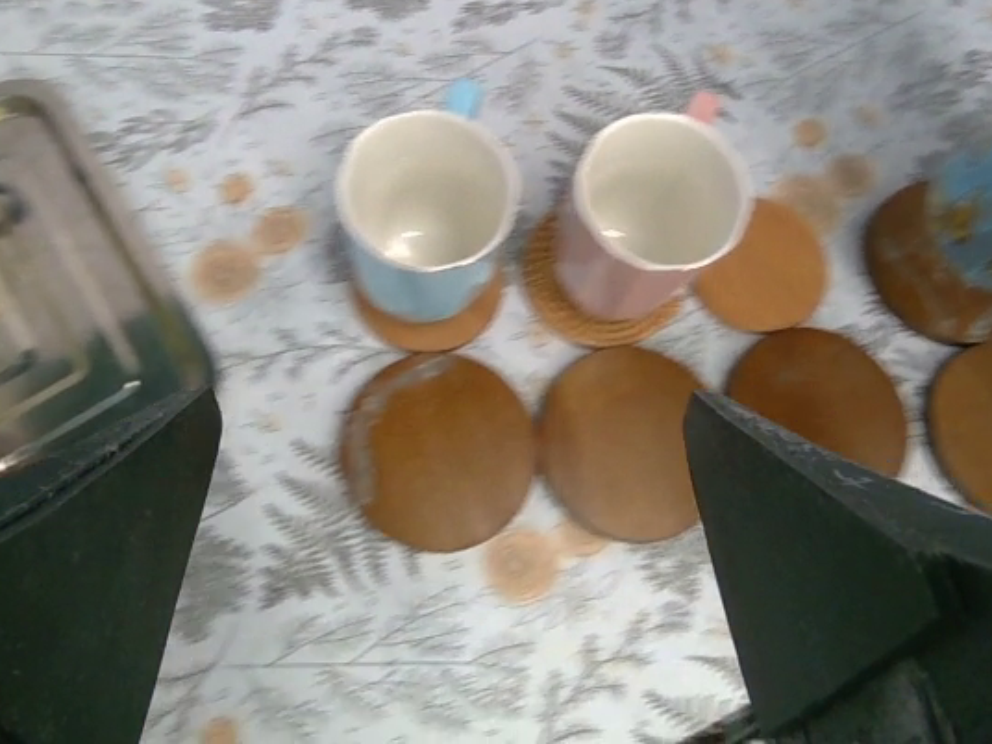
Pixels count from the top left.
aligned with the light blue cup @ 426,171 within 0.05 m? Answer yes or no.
No.

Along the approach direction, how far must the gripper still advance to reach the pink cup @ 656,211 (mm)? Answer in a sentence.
In the gripper's forward direction, the gap from the tips to the pink cup @ 656,211 measures 222 mm.

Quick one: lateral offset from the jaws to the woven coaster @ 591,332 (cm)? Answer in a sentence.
I need to move sideways to line up with the woven coaster @ 591,332, and the move is 7.8 cm right.

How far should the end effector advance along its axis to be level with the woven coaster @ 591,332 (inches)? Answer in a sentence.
The forward distance from the fingertips along the approach axis to the woven coaster @ 591,332 is 8.2 in.

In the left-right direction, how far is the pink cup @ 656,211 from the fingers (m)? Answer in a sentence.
To be in line with the pink cup @ 656,211, the fingertips should slide 0.103 m right.

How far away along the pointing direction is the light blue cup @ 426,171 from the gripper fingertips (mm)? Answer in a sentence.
The fingertips would draw level with the light blue cup @ 426,171 after a forward move of 225 mm.

